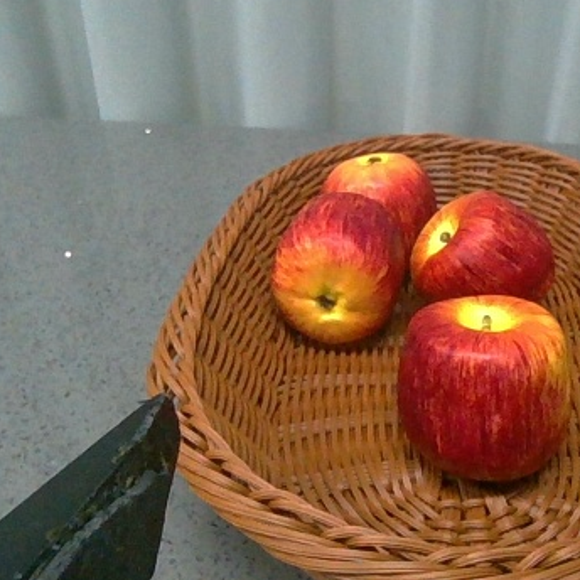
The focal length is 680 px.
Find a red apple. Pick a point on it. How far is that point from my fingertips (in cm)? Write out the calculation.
Where the fingertips would meet: at (447, 406), depth ≈ 10.2 cm
Red apple: at (343, 255), depth ≈ 30.8 cm
Forward = object depth − fingertip depth = 30.8 − 10.2 = 20.6 cm
Right of the fingertips ≈ -3.0 cm
Down from the fingertips ≈ -2.6 cm
Straight-line distance = √(forward² + right² + down²) = √(20.6² + (-3.0)² + (-2.6)²) = 21.0 cm
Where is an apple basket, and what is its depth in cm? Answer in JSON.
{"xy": [297, 452], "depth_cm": 27.4}
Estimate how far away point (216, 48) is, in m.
0.667
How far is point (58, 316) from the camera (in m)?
0.377
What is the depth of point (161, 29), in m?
0.653
